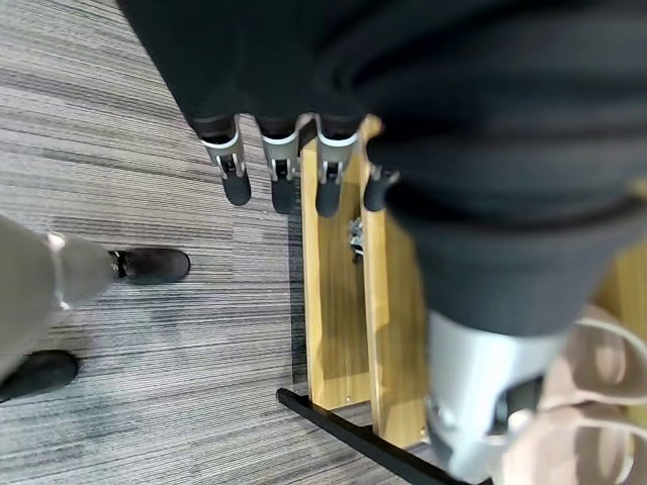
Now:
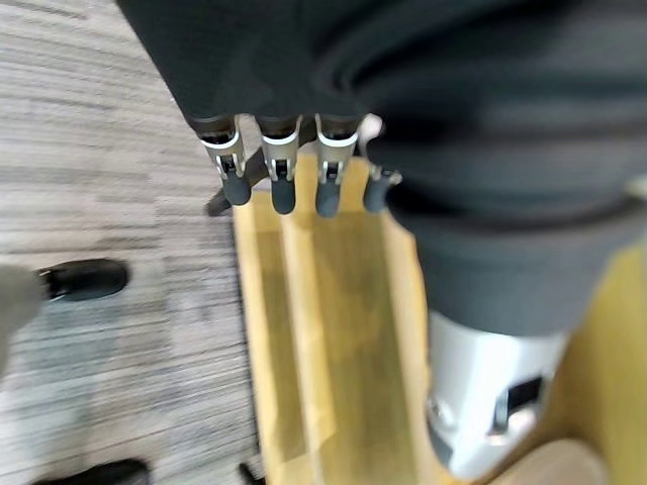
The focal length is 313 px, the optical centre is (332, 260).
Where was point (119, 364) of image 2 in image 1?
[191, 277]
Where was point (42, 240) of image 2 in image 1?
[143, 163]
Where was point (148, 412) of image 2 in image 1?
[209, 325]
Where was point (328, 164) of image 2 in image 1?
on the gripper
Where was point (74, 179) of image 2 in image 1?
[172, 119]
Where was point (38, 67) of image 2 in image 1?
hidden
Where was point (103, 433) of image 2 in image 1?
[172, 336]
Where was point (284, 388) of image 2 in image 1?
[330, 313]
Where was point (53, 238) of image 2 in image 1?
[151, 163]
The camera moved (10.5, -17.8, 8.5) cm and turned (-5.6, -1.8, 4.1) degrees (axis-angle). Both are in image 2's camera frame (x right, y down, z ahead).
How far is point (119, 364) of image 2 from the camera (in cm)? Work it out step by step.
Match in image 1: (191, 277)
Lens distortion: small
Without the rotation = (191, 277) rotated by (5.6, 1.8, -4.1) degrees = (203, 256)
Parallax in y = 256 - 364 = -108 px
Pixels from centre = 256 - 260 = -4 px
Depth = (focal length × move down - pixels from centre × move ahead) / parallax = (313 × (-17.8) - (-4) × 8.5) / (-108) = (-5571.4 - (-34)) / (-108) = -5537.4 / (-108) = 51.3 cm
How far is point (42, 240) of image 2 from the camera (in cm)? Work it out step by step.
Match in image 1: (143, 163)
Lens distortion: small
Without the rotation = (143, 163) rotated by (5.6, 1.8, -4.1) degrees = (143, 144)
Parallax in x = 143 - 42 = 101 px
Pixels from centre = 143 - 332 = -189 px
Depth = (focal length × move right - pixels from centre × move ahead) / parallax = (313 × 10.5 - (-189) × 8.5) / 101 = (3286.5 - (-1606.5)) / 101 = 4893 / 101 = 48.4 cm
